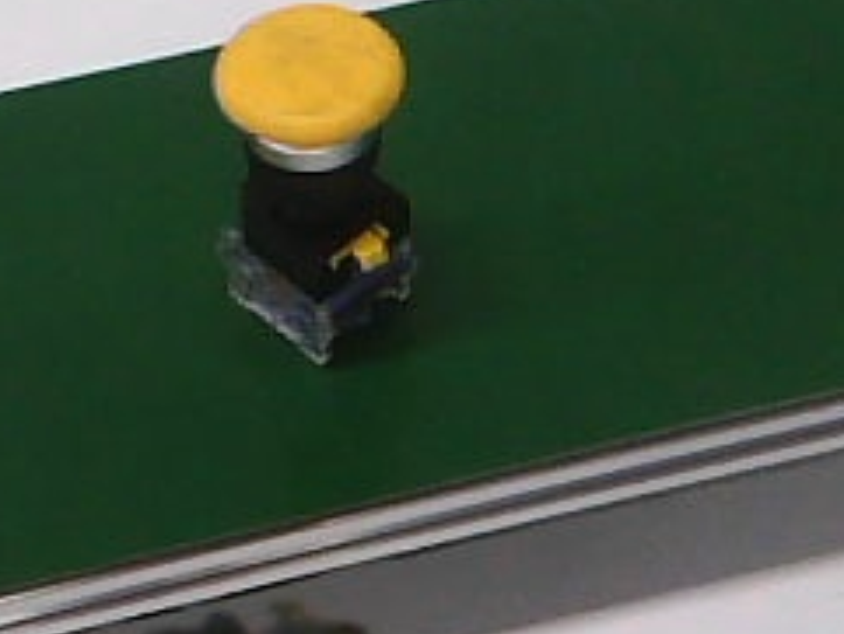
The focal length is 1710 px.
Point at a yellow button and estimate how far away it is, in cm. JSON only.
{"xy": [306, 75], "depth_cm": 33.0}
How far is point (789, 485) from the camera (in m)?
0.441
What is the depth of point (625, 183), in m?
0.412
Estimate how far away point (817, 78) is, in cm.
42.9
